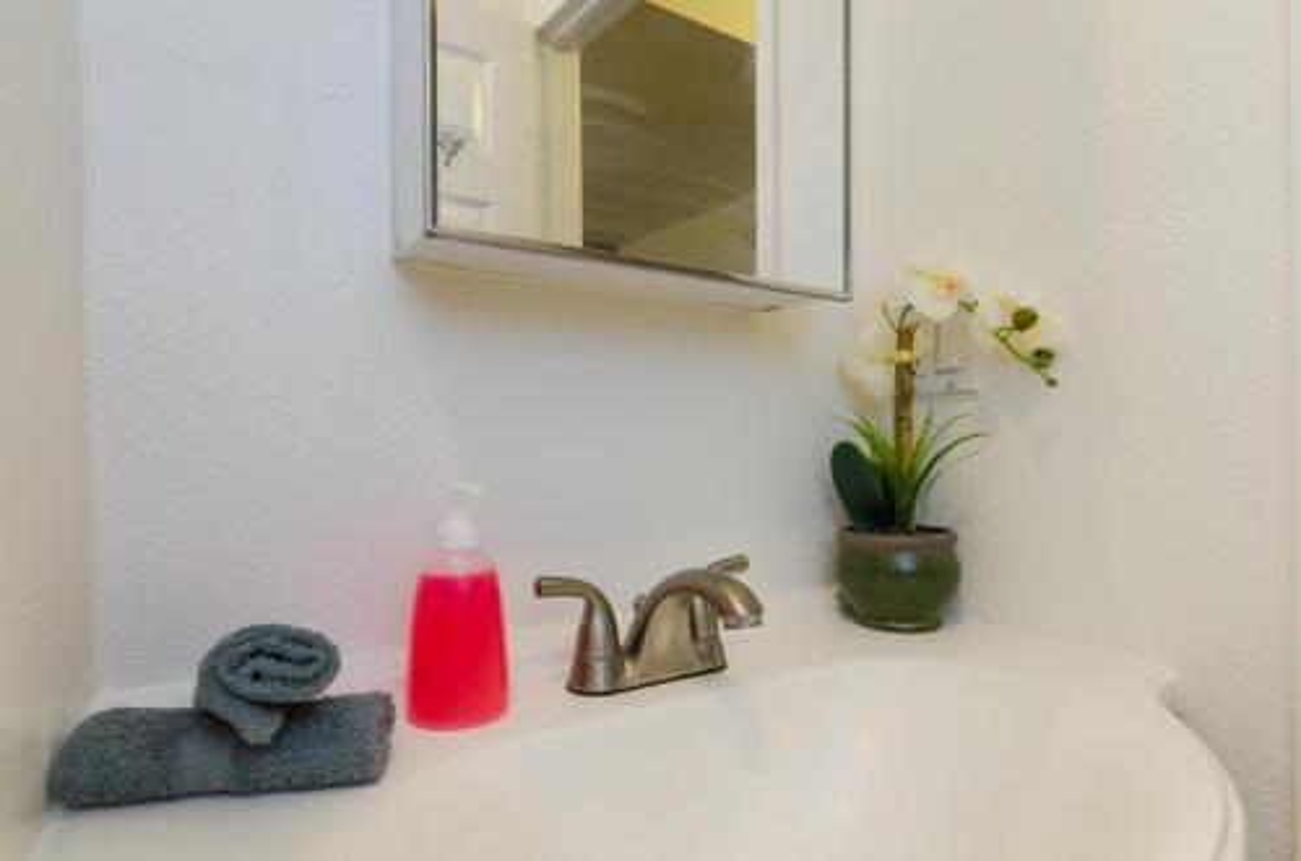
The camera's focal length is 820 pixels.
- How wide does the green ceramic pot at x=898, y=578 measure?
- Around 12.3 centimetres.
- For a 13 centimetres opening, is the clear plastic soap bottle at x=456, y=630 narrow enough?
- Yes.
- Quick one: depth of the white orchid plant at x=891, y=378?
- Around 89.3 centimetres.
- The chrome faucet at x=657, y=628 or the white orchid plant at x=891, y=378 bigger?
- The white orchid plant.
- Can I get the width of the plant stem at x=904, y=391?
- Around 1.9 centimetres.
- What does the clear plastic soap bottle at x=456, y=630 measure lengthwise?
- Around 18.0 centimetres.
